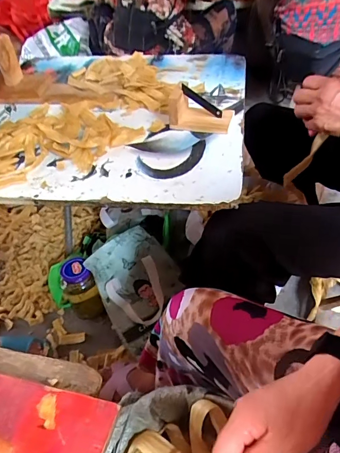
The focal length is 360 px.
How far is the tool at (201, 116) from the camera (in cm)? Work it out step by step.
Opposite edges: (168, 103), (228, 131)
Physical size across the line of sight ≈ 12.4 cm
Size in the image = sqrt((228 - 168)^2 + (131 - 103)^2) = 66 px
Distance = focal length * physical size / size in the image = 360 * 12.4 / 66 = 67.6 cm
